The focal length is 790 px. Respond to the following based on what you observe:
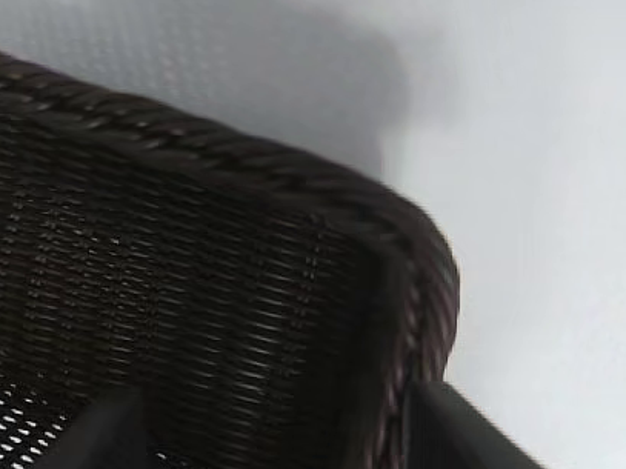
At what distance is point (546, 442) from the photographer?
0.30 metres

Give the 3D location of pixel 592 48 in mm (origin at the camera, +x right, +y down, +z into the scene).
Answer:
(101, -67, 296)

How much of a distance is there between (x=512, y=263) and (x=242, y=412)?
0.13m

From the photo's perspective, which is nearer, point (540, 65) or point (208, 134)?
point (208, 134)

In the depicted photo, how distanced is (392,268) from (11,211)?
21.3 centimetres

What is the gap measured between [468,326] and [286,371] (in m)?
0.07

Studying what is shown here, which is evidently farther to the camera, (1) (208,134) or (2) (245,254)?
(2) (245,254)

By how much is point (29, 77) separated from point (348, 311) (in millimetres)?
149

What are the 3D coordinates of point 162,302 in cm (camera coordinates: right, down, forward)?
(-6.5, 2.9, 33.7)

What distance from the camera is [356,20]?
1.036 ft

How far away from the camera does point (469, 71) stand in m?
0.31

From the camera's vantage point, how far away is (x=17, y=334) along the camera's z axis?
0.36 meters

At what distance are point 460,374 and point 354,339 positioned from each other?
4.3 cm

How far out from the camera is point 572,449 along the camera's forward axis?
30.0cm

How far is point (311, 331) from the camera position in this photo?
32.1cm

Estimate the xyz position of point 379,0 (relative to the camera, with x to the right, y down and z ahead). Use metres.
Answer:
(0.026, -0.092, 0.314)

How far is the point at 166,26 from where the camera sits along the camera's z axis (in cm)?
33.6

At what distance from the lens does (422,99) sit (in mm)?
310

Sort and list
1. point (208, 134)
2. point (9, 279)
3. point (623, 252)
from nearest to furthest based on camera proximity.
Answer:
point (208, 134) < point (623, 252) < point (9, 279)

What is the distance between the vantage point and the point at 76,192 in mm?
346

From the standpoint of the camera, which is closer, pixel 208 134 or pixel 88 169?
pixel 208 134

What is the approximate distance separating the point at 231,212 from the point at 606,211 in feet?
0.47

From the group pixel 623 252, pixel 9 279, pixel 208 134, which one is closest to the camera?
pixel 208 134
